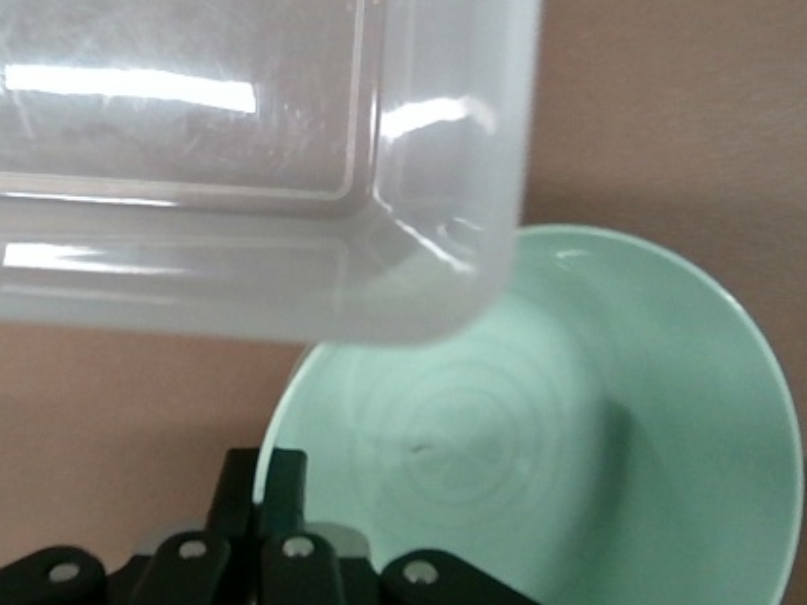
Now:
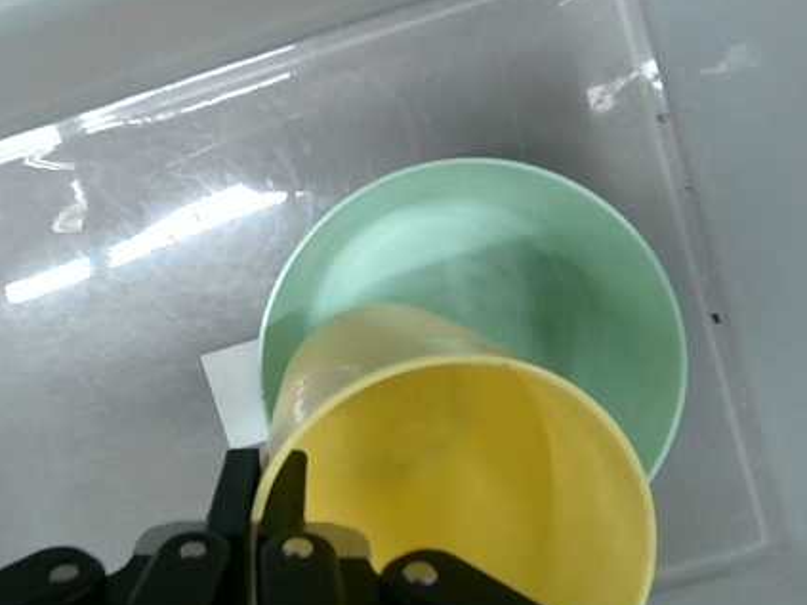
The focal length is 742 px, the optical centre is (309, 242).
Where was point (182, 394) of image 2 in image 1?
out of view
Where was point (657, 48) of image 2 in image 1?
out of view
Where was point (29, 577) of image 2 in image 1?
on the gripper
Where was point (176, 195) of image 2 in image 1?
out of view
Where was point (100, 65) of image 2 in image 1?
out of view
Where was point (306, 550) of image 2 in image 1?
on the gripper
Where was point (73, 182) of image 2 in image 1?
out of view
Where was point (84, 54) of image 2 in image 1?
out of view
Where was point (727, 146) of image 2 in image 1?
out of view
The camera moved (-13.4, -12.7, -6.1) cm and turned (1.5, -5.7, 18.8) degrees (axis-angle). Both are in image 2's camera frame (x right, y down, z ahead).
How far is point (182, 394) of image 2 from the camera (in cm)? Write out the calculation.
Same point in image 1: out of view, so can't triangulate
Estimated depth ≈ 26.8 cm
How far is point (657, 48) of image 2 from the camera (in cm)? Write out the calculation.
Same point in image 1: out of view, so can't triangulate
Estimated depth ≈ 24.8 cm
